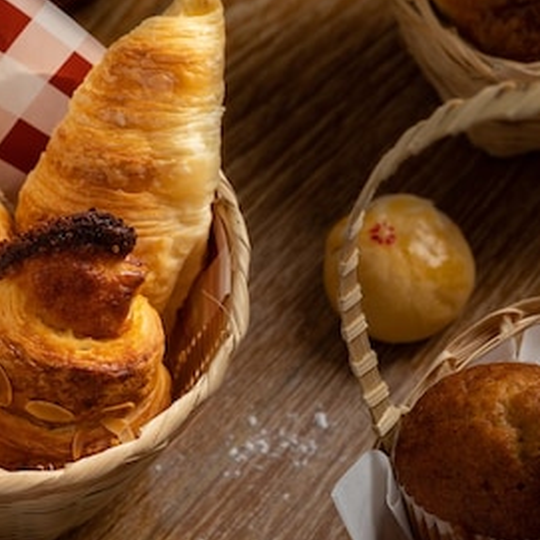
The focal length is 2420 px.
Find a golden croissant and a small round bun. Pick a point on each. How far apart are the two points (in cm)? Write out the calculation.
Golden croissant: at (144, 142), depth ≈ 71.2 cm
Small round bun: at (405, 268), depth ≈ 77.2 cm
Offset in the image plane ≈ 9.1 cm
Depth offset = 77.2 - 71.2 = 6.0 cm
Straight-line distance = √(offset in the image plane² + depth offset²) = √(9.1² + 6.0²) = 10.9 cm
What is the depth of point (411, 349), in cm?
80.0
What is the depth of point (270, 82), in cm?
87.1
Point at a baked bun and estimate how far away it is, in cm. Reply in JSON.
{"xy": [66, 345], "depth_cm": 68.3}
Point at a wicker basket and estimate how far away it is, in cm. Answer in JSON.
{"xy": [90, 477], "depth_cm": 67.5}
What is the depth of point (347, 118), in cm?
86.1
